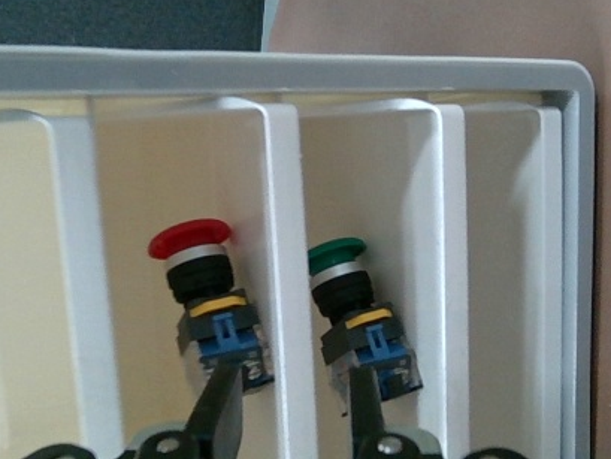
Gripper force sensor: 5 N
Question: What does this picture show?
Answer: A robot gripper is over a pale divided tray holding a red-capped push button and a green-capped push button in separate compartments.

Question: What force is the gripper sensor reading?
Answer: The gripper force sensor reads 5 N.

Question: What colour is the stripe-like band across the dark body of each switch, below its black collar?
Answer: Yellow

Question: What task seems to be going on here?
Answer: Sorting or picking up push buttons

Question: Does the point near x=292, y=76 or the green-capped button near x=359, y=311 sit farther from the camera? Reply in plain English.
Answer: Of the two, the point near x=292, y=76 and the green-capped button near x=359, y=311, the farther is the green-capped button.

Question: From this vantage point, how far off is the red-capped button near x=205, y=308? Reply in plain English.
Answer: The red-capped button near x=205, y=308 lies at roughly 239 millimetres from the camera.

